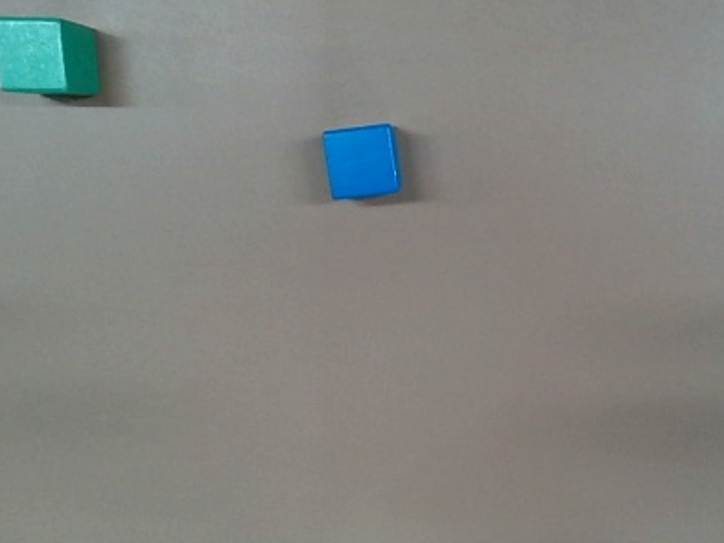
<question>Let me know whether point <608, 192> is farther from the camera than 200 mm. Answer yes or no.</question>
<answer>Yes.</answer>
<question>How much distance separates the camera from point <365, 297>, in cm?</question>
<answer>The camera is 59.3 cm from point <365, 297>.</answer>
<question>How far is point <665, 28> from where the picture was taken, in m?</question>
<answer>It's 0.529 m away.</answer>
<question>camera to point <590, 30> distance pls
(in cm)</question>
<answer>Close to 53.6 cm.</answer>
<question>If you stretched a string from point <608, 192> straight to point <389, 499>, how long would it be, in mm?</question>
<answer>It's about 325 mm.</answer>
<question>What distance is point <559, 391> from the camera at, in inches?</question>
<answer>Roughly 23.2 in.</answer>
